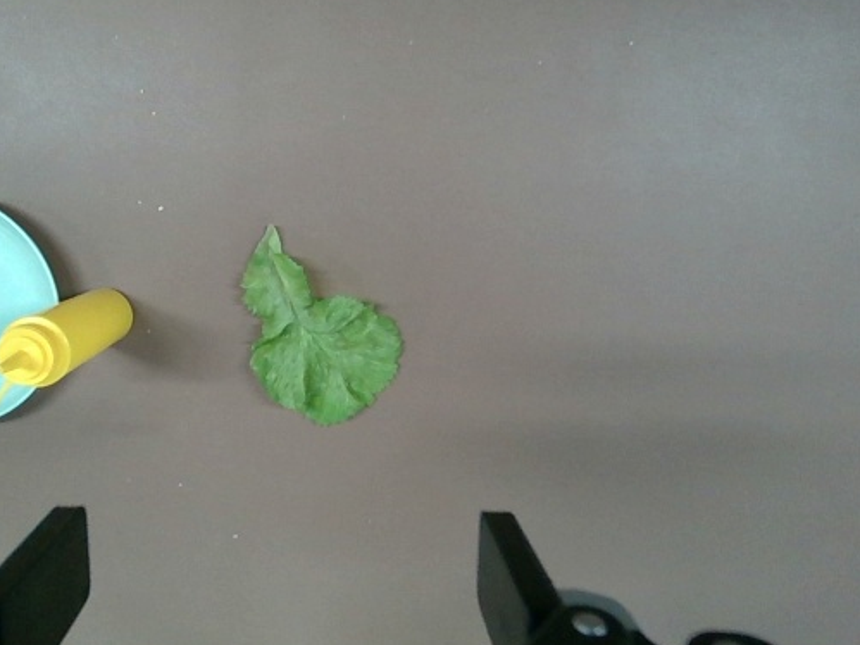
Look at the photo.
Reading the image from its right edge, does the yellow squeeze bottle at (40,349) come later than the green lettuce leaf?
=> yes
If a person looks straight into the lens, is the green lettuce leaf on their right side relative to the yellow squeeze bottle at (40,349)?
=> no
